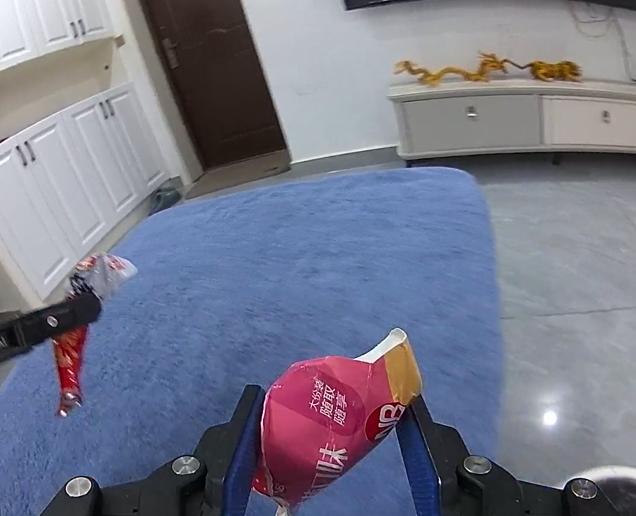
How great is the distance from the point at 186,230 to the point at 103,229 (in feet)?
6.01

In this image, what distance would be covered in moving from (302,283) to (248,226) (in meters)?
0.17

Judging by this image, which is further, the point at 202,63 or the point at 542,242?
the point at 202,63

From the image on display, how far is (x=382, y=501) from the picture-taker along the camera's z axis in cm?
15.7

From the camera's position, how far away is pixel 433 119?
139.2cm

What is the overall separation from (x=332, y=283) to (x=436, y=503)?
0.874ft

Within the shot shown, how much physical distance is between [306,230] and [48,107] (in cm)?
237.7

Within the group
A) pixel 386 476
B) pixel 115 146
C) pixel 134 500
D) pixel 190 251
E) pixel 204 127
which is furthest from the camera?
pixel 204 127

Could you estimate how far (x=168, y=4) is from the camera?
2043mm

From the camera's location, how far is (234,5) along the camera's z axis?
6.594ft

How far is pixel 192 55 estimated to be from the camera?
7.448 ft

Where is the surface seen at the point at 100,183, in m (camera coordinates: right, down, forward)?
(-1.340, -0.495, 1.972)

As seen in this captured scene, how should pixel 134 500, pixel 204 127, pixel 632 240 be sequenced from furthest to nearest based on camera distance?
1. pixel 204 127
2. pixel 632 240
3. pixel 134 500

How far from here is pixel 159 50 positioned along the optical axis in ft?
7.42

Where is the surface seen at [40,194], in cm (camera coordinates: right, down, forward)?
(-147.8, -38.8, 154.6)

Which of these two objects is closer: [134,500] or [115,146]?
[134,500]

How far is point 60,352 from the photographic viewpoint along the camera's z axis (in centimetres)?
17.1

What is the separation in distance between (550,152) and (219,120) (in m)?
2.18

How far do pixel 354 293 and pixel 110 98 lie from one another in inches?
98.53

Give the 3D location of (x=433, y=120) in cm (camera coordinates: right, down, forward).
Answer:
(46.4, -57.5, 139.7)

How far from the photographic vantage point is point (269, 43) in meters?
1.61

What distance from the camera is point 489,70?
1349 mm

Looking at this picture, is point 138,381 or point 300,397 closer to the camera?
point 300,397
